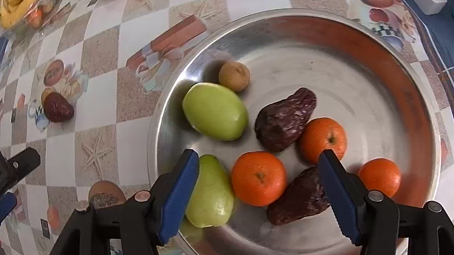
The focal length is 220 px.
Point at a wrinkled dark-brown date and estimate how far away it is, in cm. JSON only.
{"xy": [280, 122], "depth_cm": 13.7}
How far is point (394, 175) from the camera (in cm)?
12.5
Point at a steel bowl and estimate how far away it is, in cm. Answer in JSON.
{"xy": [363, 85], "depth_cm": 18.1}
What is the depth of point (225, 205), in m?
0.126
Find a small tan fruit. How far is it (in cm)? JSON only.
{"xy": [233, 74], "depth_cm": 16.8}
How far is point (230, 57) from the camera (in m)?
0.182
